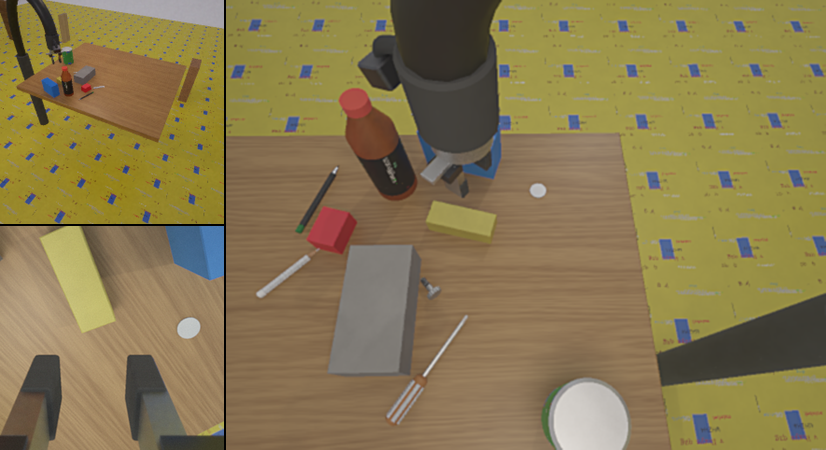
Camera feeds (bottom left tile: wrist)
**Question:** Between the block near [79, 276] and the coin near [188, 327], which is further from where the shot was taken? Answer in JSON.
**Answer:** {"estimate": "coin"}

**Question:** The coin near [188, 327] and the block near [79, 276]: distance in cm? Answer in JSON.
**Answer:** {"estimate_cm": 12.3}

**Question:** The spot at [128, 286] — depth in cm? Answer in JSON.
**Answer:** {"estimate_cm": 24.0}

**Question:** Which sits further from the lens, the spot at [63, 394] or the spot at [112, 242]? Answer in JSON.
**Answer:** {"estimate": "spot at [63, 394]"}

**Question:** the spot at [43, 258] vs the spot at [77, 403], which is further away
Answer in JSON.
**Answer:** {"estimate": "spot at [77, 403]"}

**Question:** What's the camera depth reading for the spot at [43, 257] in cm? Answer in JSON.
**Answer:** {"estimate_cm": 22.2}

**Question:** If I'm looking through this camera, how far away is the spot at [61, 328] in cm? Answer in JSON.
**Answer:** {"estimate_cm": 25.2}

